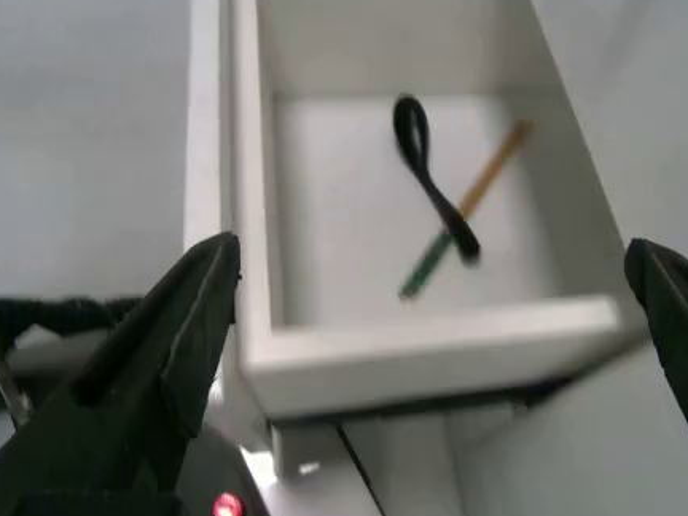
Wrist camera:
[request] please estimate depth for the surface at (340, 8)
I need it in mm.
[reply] About 439 millimetres
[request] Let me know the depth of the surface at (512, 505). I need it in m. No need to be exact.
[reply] About 0.42 metres
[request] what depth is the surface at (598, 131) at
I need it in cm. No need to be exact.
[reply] About 26 centimetres
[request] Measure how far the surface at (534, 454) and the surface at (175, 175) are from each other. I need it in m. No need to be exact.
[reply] About 0.73 metres
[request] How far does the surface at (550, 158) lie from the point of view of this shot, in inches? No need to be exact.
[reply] About 20 inches
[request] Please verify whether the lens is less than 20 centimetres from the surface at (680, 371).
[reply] Yes
